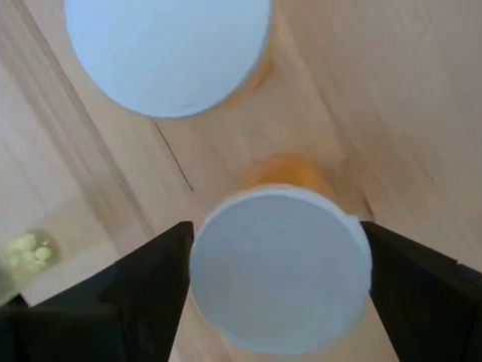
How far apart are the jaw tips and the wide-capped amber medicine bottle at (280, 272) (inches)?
Around 1.2in, I'd say.
